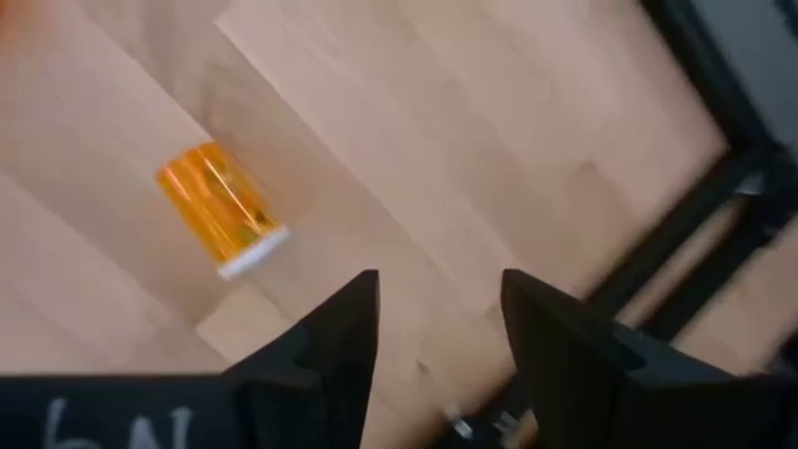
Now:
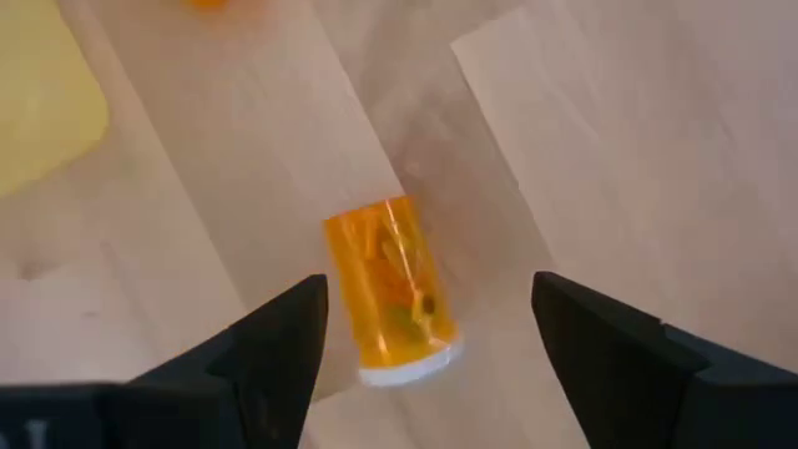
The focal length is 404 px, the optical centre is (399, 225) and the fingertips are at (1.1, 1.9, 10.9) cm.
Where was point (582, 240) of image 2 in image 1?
[363, 150]
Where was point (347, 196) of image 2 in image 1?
[167, 155]
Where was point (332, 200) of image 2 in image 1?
[156, 161]
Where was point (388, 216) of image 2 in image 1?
[203, 160]
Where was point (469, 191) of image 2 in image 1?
[267, 130]
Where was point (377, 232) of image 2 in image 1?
[203, 176]
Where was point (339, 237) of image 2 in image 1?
[172, 186]
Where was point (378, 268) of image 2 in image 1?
[215, 203]
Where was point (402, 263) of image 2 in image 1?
[228, 193]
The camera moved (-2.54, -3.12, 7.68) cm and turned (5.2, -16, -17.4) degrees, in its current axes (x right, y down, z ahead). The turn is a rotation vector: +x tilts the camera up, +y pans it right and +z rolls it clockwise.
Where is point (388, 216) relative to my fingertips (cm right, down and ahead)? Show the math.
Same point in image 1: (203, 160)
Lens distortion: small
Without the rotation = (203, 160) rotated by (-5.2, 16, 17.4) degrees = (349, 166)
Parallax in y = 166 - 216 = -50 px
Pixels from centre = 166 - 225 = -59 px
Depth = (focal length * move down - pixels from centre * move ahead) / parallax = (404 * (-3.12) - (-59) * 7.68) / (-50) = (-1260.48 - (-453.12)) / (-50) = -807.36 / (-50) = 16.1 cm
Right of the camera = (x - centre x) * depth / focal length = (388 - 399) * 16.1 / 404 = -0.4 cm
Down from the camera = (y - centre y) * depth / focal length = (216 - 225) * 16.1 / 404 = -0.4 cm
From the fingertips = (right, down, depth) - fingertips = (-0.4, -0.4, 16.1) - (1.1, 1.9, 10.9) = (-1.5, -2.3, 5.2) cm
Would closing now pinch that exact spot? no
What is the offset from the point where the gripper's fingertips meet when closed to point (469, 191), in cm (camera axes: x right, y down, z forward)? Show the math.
Same point in image 1: (267, 130)
Lens distortion: small
Without the rotation = (267, 130) rotated by (-5.2, 16, 17.4) degrees = (411, 154)
Parallax in x = 411 - 469 = -58 px
Pixels from centre = 411 - 399 = 12 px
Depth = (focal length * move right - pixels from centre * move ahead) / parallax = (404 * (-2.54) - 12 * 7.68) / (-58) = (-1026.16 - 92.16) / (-58) = -1118.32 / (-58) = 19.3 cm
Right of the camera = (x - centre x) * depth / focal length = (469 - 399) * 19.3 / 404 = 3.3 cm
Down from the camera = (y - centre y) * depth / focal length = (191 - 225) * 19.3 / 404 = -1.6 cm
From the fingertips = (right, down, depth) - fingertips = (3.3, -1.6, 19.3) - (1.1, 1.9, 10.9) = (2.2, -3.5, 8.4) cm
Would closing now pinch that exact spot? no
